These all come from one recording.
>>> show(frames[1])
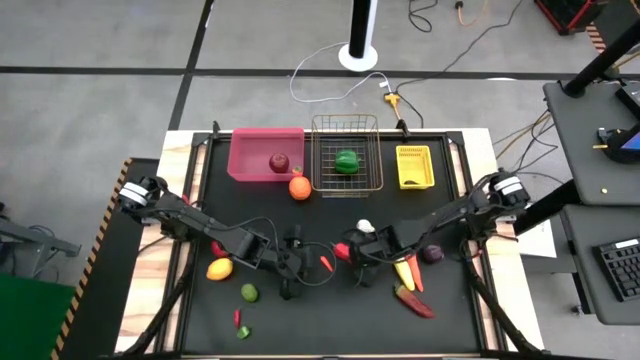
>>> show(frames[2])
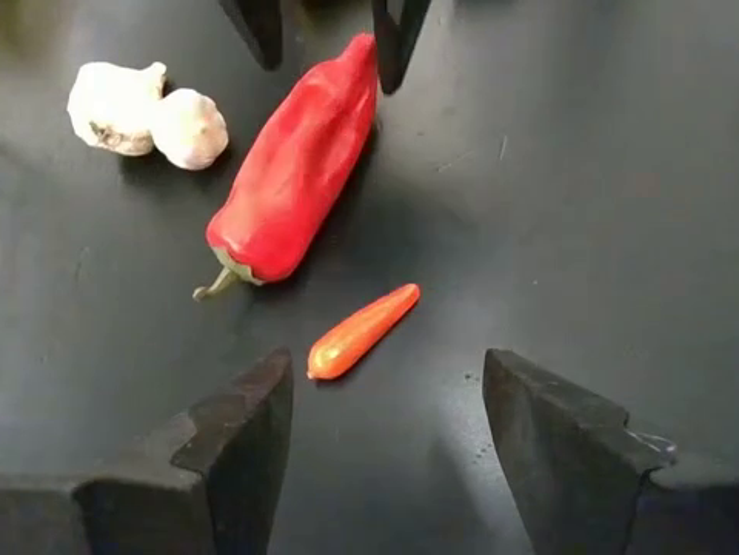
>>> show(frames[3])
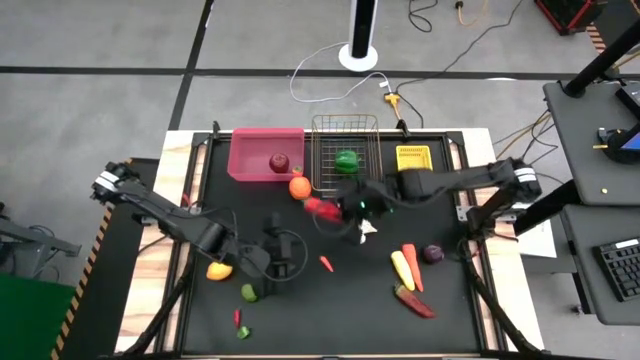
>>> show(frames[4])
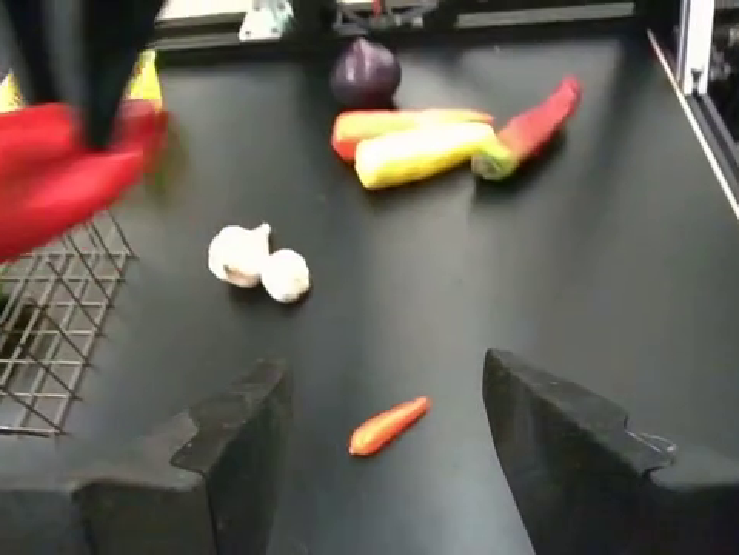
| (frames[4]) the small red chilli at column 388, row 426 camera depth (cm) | 29.9 |
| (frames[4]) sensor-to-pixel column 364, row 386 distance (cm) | 32.7 |
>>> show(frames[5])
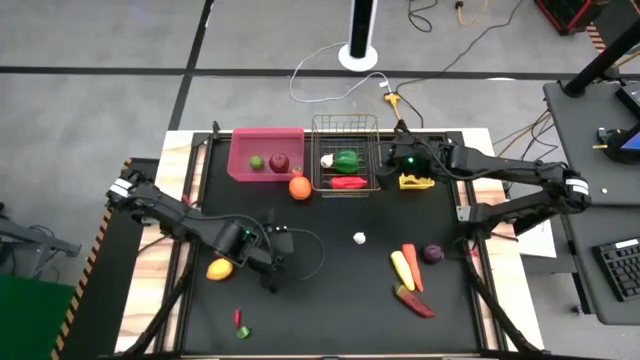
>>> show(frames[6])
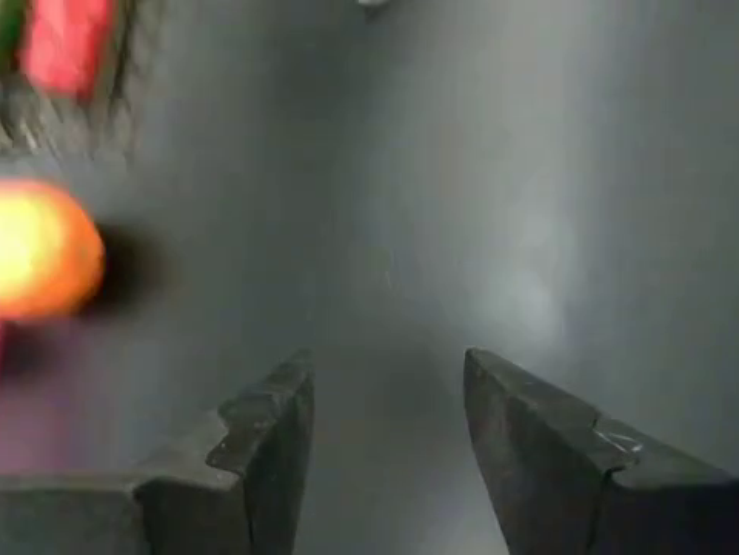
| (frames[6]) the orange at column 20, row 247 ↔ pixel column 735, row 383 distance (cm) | 34.8 |
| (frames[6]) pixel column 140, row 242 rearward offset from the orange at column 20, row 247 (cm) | 5.9 |
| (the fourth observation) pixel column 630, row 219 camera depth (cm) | 38.9 |
